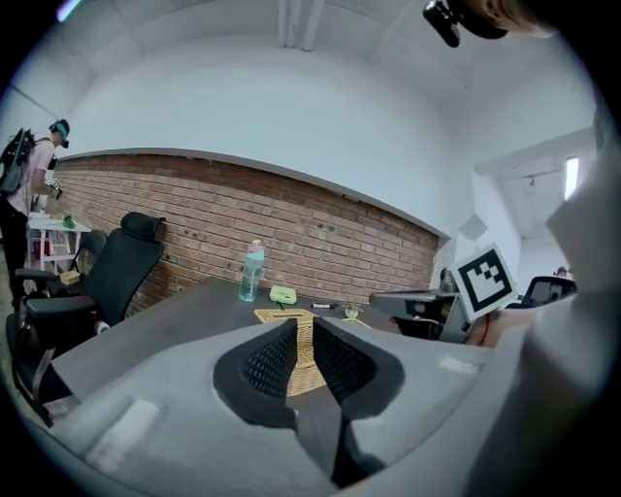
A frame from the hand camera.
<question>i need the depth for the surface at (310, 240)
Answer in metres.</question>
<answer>About 0.888 m.</answer>
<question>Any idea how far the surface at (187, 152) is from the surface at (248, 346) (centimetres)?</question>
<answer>roughly 109.1 cm</answer>
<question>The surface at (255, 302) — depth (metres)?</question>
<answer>I'd say 0.619 m.</answer>
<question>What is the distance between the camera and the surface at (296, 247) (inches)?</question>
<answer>The camera is 34.3 in from the surface at (296, 247).</answer>
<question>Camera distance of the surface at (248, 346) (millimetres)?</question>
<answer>Its depth is about 68 mm.</answer>
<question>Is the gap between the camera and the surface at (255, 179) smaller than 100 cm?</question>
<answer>yes</answer>
